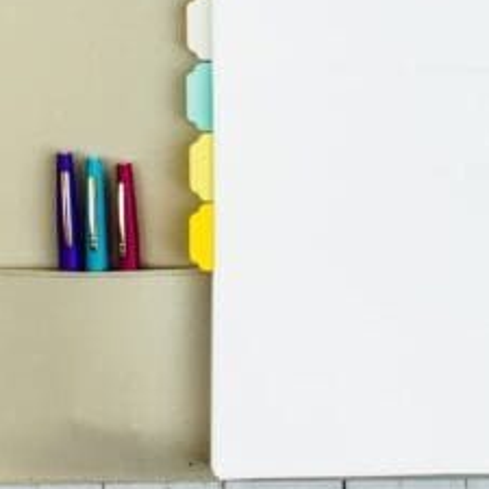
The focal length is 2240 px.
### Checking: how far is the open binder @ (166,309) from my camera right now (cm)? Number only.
113.8

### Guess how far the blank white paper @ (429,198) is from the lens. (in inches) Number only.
44.6

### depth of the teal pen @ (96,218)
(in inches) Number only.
44.5

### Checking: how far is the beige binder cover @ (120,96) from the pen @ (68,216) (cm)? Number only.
6.6

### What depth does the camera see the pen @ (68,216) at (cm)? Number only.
112.8

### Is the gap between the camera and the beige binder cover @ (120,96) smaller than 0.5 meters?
No

